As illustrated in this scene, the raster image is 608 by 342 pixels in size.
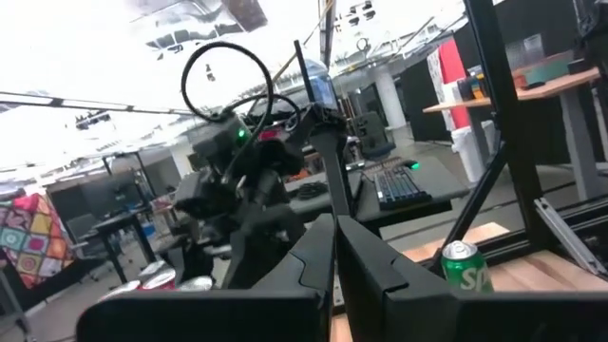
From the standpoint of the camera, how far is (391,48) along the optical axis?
4876mm

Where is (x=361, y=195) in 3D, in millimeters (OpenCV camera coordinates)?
(209, 82, 1176)

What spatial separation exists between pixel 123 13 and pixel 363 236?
12.371ft

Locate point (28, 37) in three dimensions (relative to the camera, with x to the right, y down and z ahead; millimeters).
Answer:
(-2480, -1216, 2723)

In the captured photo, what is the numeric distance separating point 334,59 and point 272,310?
17.453 feet

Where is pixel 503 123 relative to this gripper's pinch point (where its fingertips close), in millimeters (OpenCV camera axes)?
(362, -113, 467)

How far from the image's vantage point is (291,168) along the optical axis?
437 mm

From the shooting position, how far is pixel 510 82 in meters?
0.567

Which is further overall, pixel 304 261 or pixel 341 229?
pixel 341 229

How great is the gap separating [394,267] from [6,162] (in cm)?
605.0

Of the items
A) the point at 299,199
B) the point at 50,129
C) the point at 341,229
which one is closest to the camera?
the point at 341,229

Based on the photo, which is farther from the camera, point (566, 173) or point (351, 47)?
point (351, 47)

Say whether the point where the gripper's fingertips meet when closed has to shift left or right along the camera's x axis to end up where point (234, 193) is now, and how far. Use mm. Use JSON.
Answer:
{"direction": "left", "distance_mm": 87}

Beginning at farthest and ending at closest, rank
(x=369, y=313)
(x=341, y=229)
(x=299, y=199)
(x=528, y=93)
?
(x=528, y=93) > (x=299, y=199) > (x=341, y=229) > (x=369, y=313)

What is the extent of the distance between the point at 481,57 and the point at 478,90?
2250 mm

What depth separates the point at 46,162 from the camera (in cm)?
454.0

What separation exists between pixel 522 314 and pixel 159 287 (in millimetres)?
425

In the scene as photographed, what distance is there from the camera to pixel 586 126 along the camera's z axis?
1.952 meters

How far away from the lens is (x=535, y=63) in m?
2.187

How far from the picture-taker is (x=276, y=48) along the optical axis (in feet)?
13.767

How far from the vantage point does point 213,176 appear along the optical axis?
0.316 meters

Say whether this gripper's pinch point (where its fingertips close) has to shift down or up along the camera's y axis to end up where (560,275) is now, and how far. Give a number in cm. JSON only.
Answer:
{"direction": "down", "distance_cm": 16.1}

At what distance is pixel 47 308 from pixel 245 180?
4909 mm

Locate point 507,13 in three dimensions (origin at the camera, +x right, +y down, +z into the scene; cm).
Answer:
(191.2, -152.2, 289.4)

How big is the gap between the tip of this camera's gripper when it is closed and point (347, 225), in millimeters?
16

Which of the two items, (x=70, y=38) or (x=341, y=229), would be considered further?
(x=70, y=38)

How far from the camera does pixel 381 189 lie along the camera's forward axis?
1.105m
